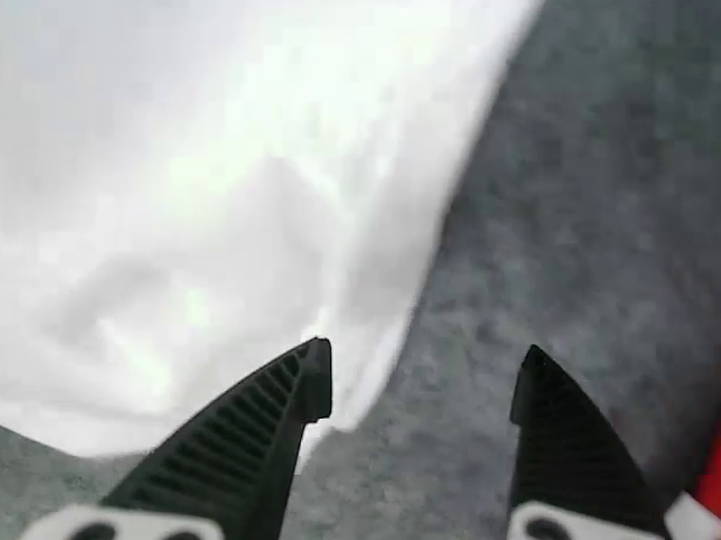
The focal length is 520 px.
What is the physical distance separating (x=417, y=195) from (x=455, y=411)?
7.3cm

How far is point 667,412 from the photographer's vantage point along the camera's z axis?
16.6cm

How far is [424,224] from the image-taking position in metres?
0.141

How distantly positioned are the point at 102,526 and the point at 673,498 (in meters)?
0.185

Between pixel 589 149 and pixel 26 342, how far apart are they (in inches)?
6.64

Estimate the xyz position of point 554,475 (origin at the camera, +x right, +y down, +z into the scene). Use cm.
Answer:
(3.1, 3.3, 8.4)

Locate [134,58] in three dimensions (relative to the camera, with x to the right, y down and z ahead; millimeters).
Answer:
(-53, -50, 125)

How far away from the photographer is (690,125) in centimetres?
12.9

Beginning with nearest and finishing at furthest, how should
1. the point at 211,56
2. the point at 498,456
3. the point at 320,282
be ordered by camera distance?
the point at 211,56 < the point at 320,282 < the point at 498,456

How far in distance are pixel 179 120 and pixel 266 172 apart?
24mm

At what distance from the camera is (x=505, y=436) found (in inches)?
6.77

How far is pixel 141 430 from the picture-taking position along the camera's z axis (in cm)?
17.4

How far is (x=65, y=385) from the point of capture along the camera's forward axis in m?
0.167

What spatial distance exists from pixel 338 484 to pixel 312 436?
2.3 cm

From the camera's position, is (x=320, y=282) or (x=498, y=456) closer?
(x=320, y=282)

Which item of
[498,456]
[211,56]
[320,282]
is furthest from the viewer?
[498,456]

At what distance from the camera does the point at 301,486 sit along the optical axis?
184 millimetres

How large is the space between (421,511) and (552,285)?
97 mm

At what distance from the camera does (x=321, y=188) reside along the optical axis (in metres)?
0.137

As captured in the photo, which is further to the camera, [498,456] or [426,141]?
[498,456]

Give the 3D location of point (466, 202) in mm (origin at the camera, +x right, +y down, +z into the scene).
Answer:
(28, -18, 138)

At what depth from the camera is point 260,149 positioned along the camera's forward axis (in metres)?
0.133

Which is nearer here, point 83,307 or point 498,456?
point 83,307
